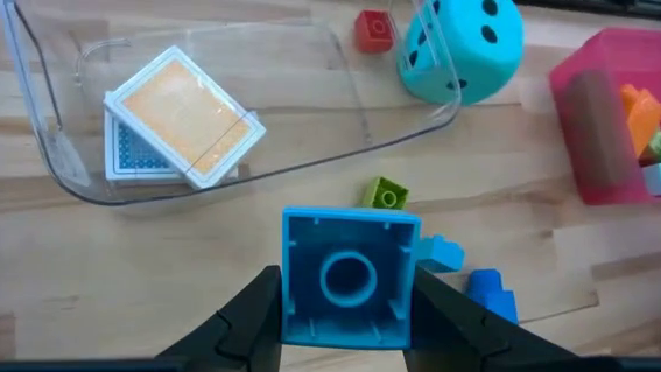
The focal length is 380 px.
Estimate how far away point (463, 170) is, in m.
0.381
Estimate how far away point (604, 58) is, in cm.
38.0
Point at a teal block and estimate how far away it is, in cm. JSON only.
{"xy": [654, 170], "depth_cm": 38.5}
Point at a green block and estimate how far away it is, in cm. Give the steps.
Position in the image: (387, 194)
Opposite edges: (366, 189), (406, 202)
Span in pixels = sqrt((406 - 366)^2 + (202 - 189)^2) = 42 px
Actual span: about 3.7 cm
Depth = focal length * actual span / span in pixels = 380 * 3.7 / 42 = 33.5 cm
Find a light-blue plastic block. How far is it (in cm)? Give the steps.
Position in the image: (347, 245)
Opposite edges: (348, 348), (351, 209)
Span in pixels = sqrt((351 - 348)^2 + (348 - 209)^2) = 139 px
Actual span: about 3.4 cm
Depth = focal length * actual span / span in pixels = 380 * 3.4 / 139 = 9.3 cm
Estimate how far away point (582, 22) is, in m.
0.479
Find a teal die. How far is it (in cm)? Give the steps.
Position in the image: (480, 22)
Opposite edges: (403, 52), (521, 52)
Span in pixels = 521 - 403 = 118 px
Actual span: about 10.1 cm
Depth = focal length * actual span / span in pixels = 380 * 10.1 / 118 = 32.5 cm
